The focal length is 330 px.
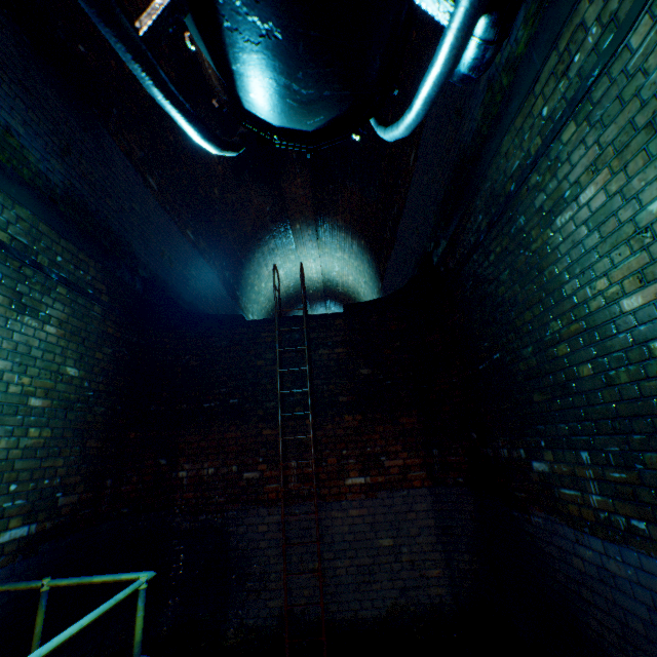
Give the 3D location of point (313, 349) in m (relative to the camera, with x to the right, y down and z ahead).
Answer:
(-0.23, 0.33, 5.14)

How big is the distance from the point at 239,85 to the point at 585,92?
238cm

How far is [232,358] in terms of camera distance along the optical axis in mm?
5145

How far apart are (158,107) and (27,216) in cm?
358

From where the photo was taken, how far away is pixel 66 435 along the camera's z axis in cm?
348

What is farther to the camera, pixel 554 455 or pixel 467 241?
pixel 467 241

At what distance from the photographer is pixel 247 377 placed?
16.5ft

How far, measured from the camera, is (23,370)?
3.07 meters

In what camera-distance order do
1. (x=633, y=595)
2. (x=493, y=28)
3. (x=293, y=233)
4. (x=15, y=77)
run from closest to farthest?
(x=493, y=28), (x=633, y=595), (x=15, y=77), (x=293, y=233)

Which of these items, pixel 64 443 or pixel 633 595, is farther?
pixel 64 443

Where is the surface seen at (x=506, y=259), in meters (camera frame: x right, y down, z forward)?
(1.66, -0.65, 3.06)

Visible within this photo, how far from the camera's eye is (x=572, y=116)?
2135mm

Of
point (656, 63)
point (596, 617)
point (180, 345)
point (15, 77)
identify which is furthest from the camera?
point (180, 345)

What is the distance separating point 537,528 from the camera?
294 cm

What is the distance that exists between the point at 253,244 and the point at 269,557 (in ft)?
28.2

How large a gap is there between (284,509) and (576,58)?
524 centimetres

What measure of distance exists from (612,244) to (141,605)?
3.84 m

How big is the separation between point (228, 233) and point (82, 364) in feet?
20.0

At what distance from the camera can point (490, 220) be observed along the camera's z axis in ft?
10.7

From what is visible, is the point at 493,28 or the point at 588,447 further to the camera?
the point at 588,447

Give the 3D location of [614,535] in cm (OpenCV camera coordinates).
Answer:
(182, 132, 209)

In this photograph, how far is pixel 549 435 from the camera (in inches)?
104

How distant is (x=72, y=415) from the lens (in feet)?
11.8
